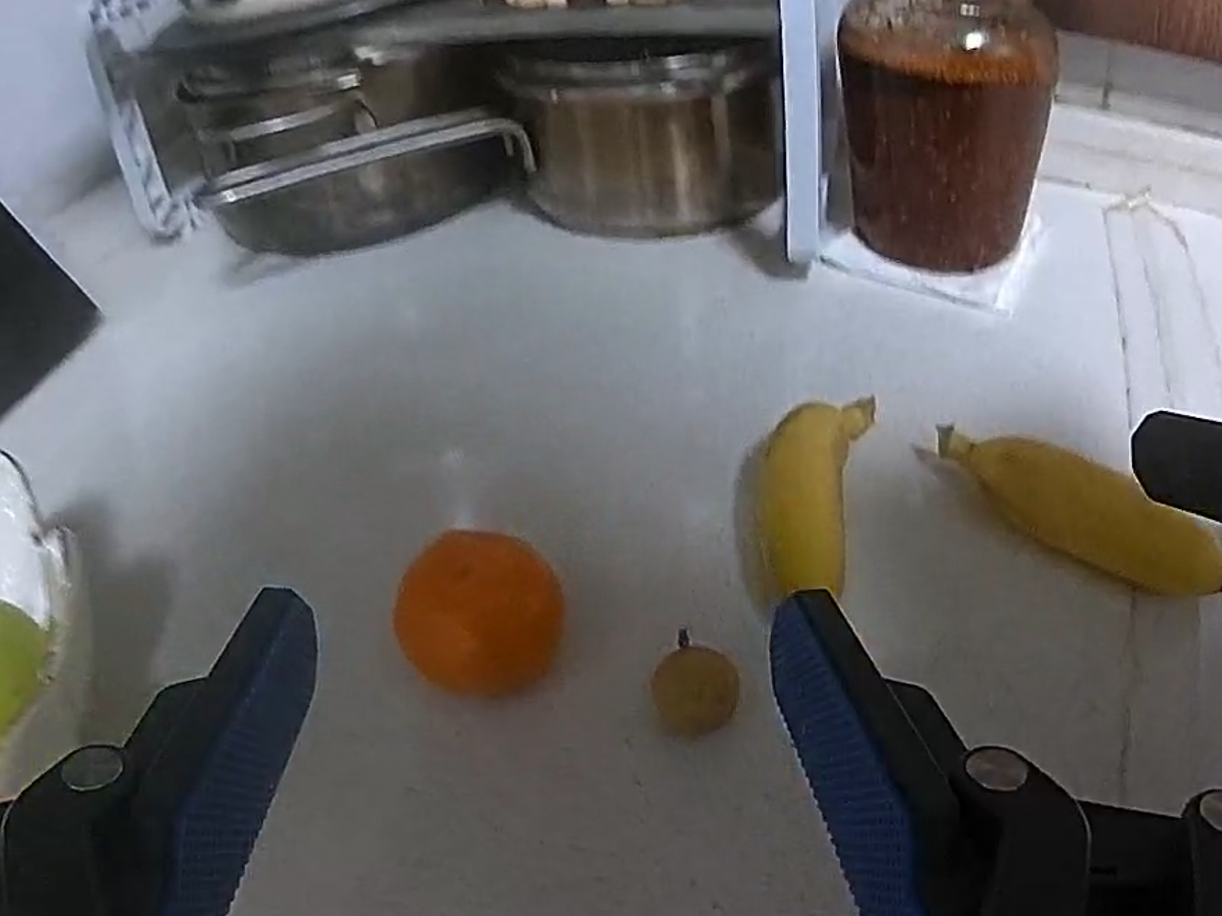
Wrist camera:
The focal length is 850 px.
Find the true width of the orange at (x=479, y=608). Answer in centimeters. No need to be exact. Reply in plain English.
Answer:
A gripper closing on the orange at (x=479, y=608) needs an opening of about 4cm.
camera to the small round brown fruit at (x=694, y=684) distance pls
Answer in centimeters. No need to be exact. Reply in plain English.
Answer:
In camera coordinates, the small round brown fruit at (x=694, y=684) has a depth of 20cm.
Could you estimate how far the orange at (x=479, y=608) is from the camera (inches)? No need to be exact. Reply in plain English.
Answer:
The estimated depth of the orange at (x=479, y=608) from the camera is 8in.
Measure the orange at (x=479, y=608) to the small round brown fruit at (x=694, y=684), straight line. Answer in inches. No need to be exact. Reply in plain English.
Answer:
The real-world distance between the orange at (x=479, y=608) and the small round brown fruit at (x=694, y=684) is approximately 2in.
